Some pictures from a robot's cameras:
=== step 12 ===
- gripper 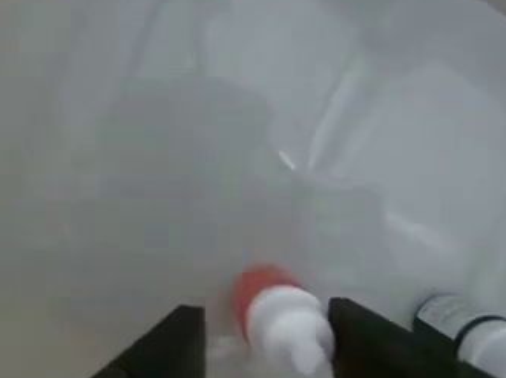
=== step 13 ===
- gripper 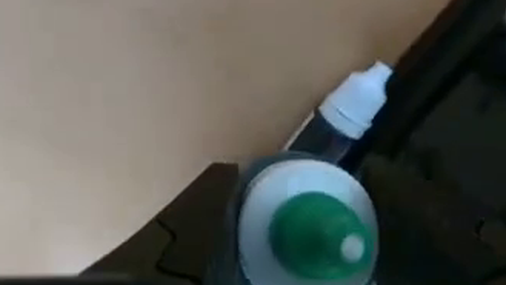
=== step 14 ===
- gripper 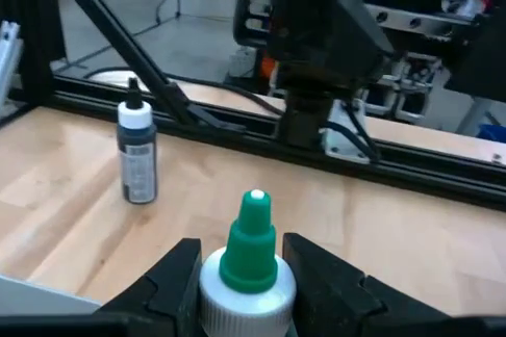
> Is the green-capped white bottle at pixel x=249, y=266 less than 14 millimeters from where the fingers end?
no
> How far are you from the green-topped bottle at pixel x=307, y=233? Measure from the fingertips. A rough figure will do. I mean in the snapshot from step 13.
29 millimeters
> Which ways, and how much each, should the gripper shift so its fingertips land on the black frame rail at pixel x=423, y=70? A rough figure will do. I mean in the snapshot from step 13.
right by 46 millimeters / up by 4 millimeters / forward by 62 millimeters
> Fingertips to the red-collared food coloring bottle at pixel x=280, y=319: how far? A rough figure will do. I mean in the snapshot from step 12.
15 millimeters
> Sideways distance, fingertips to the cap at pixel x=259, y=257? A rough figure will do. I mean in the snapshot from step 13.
left by 10 millimeters
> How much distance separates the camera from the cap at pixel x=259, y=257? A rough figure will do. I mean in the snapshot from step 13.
83 millimeters
